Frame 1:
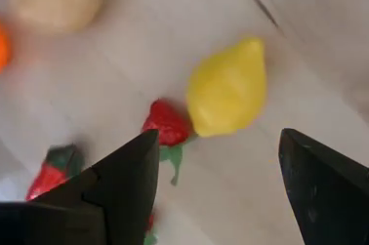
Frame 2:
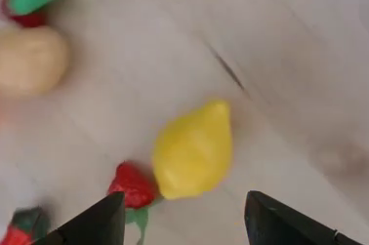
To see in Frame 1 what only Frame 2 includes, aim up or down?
up
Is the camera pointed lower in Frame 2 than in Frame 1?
no
